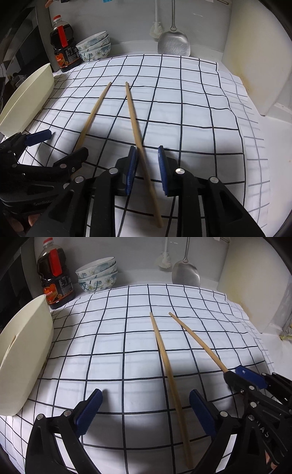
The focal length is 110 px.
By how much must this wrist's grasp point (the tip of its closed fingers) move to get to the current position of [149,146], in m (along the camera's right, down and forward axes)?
(0.002, -0.009, 0.004)

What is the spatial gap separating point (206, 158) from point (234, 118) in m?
0.087

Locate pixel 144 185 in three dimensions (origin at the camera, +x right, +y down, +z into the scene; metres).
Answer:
(-0.003, 0.064, 0.106)

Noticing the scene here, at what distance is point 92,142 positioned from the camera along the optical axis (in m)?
0.139

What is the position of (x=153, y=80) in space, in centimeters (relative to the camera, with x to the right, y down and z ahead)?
(1.5, -9.0, 21.5)

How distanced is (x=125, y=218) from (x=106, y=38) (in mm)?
418

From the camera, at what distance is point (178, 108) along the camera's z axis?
0.164m

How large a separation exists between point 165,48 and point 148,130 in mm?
238

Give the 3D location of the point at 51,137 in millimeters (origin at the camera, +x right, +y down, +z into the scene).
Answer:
(-171, 23, 147)

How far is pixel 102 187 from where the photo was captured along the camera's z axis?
0.193 ft

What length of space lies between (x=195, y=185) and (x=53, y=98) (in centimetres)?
33.8

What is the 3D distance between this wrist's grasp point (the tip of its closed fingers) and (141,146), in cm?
1.3

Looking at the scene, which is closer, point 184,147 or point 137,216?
point 137,216

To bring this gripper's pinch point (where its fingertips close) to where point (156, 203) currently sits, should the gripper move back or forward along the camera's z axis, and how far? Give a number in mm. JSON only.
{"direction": "back", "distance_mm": 36}

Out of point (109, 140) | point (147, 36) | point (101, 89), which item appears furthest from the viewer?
point (147, 36)

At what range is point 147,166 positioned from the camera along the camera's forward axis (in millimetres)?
119

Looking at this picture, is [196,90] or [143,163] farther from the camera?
[196,90]

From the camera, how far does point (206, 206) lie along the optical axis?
0.169 feet

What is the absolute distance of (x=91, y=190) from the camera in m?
0.062

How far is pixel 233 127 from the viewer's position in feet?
0.429

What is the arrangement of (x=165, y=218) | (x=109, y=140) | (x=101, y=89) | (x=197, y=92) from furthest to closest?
(x=101, y=89) → (x=197, y=92) → (x=109, y=140) → (x=165, y=218)

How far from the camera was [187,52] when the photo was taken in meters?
0.250

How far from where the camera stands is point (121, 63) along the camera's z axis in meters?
0.251

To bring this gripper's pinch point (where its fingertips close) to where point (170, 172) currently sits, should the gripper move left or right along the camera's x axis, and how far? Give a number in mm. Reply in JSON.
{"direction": "right", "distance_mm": 17}

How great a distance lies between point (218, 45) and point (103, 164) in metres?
0.474

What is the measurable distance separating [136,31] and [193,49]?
0.210 m

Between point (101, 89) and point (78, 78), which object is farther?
point (78, 78)
